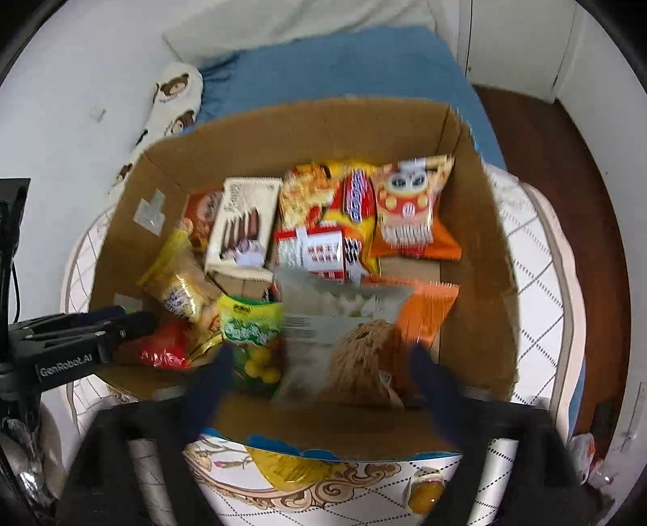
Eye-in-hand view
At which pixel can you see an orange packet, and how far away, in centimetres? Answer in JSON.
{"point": [428, 311], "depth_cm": 19}

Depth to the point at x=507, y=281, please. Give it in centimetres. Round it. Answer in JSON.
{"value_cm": 12}

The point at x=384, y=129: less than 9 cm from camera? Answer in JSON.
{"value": false}

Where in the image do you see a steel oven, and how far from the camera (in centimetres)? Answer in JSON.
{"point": null, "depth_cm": null}

